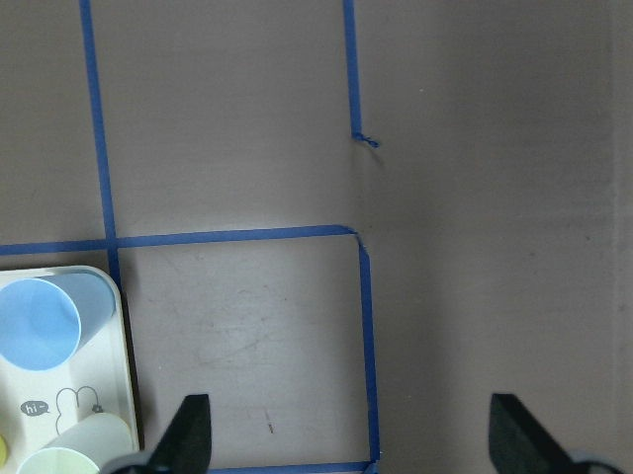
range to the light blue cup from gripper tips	37.4 centimeters
